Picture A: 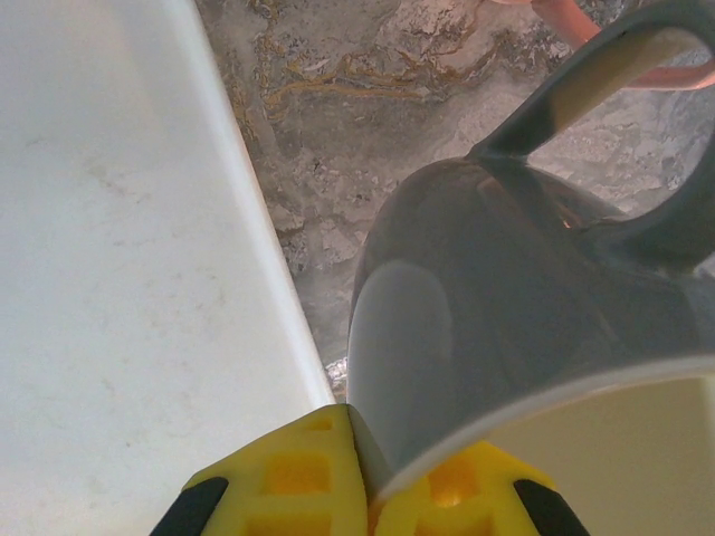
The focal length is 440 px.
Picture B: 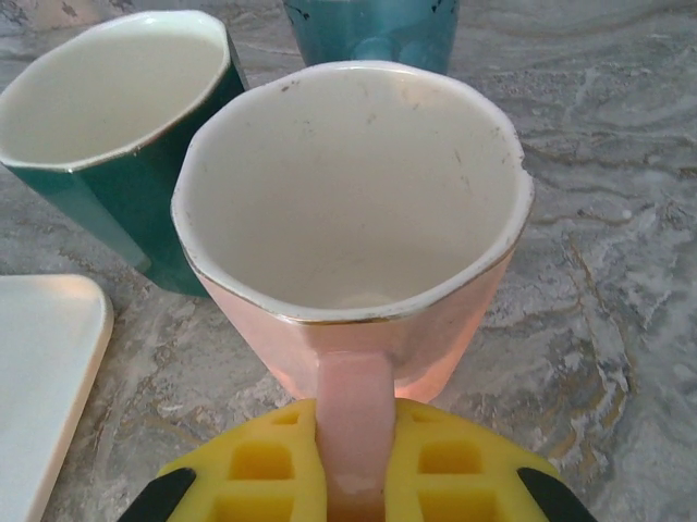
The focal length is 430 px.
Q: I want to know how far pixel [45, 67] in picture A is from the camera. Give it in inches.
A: It's about 5.5 in away.
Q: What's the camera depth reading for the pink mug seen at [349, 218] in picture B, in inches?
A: Roughly 5.7 in.
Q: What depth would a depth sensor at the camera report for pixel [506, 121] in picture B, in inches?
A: About 3.9 in.
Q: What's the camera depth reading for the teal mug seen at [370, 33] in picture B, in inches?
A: About 6.8 in.
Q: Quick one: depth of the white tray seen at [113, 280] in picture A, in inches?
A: 6.3 in or so.
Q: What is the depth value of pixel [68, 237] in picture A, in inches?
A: Approximately 6.0 in.
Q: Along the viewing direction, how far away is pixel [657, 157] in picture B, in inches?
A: I'd say 8.9 in.
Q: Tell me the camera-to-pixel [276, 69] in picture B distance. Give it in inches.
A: Close to 12.9 in.
